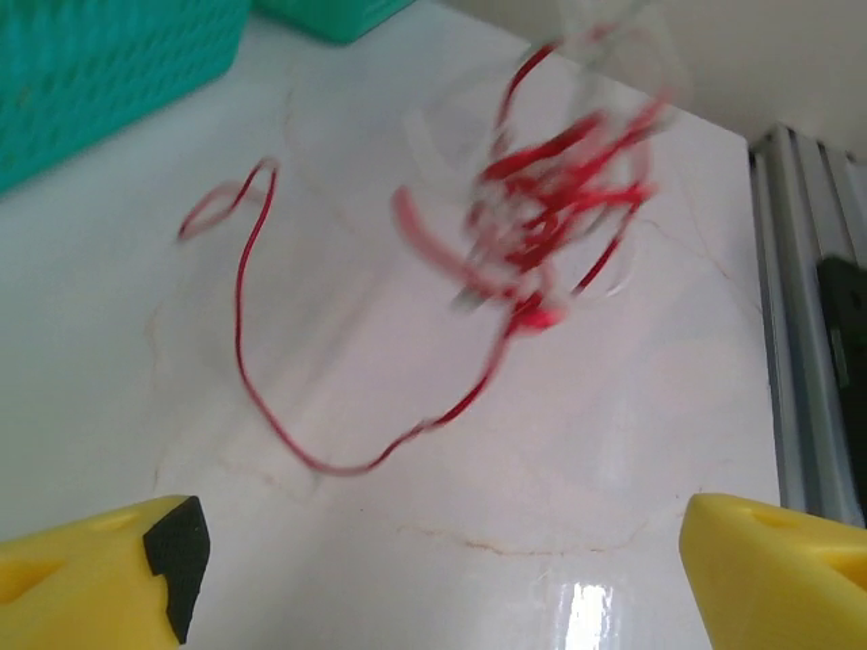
Say how far the tool tip is from the green basket @ 88,67.
=> 227 mm
